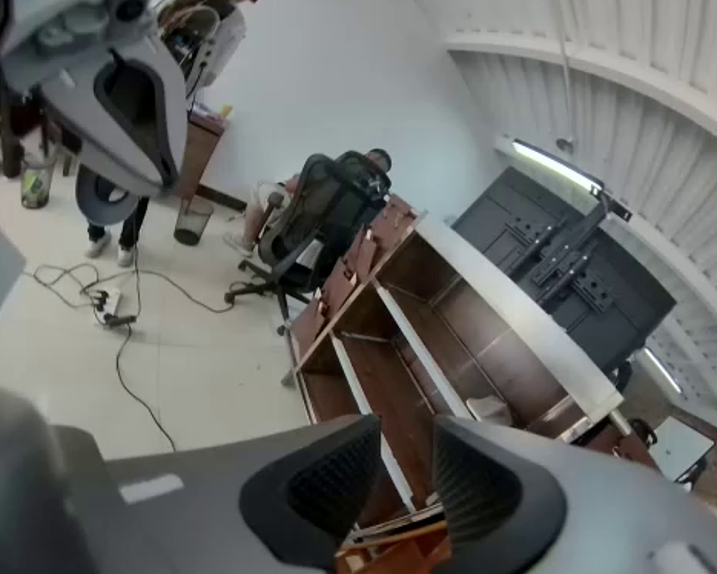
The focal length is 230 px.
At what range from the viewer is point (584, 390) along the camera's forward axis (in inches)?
11.16

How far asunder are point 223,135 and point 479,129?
9.811ft

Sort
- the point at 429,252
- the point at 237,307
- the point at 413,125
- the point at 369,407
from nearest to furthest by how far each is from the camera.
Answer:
the point at 369,407
the point at 429,252
the point at 237,307
the point at 413,125

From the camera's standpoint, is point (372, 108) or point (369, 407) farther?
point (372, 108)

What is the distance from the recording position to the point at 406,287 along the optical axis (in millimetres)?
973

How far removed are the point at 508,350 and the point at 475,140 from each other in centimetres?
309.4

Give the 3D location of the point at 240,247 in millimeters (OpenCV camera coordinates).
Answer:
(-945, -312, 1816)

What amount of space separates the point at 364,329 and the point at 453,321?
1.362 ft

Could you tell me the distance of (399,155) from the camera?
8.105 feet

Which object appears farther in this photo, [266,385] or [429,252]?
[266,385]

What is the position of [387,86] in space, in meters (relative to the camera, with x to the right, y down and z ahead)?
(0.201, -2.041, 1.962)

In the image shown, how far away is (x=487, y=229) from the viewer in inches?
46.07

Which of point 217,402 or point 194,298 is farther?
point 194,298

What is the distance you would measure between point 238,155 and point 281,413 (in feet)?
7.030

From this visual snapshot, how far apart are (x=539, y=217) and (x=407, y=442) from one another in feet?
4.089

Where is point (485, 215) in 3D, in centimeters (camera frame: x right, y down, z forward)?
(72.9, -43.3, 119.8)

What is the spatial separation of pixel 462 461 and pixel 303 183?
1164 mm

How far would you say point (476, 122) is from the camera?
2.463 metres

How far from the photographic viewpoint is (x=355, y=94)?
1937 mm

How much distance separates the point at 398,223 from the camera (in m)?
0.838

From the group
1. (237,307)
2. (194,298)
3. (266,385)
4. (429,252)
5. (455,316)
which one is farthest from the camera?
(237,307)

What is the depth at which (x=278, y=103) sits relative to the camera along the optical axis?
5.904 ft

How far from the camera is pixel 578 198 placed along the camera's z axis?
2133 millimetres
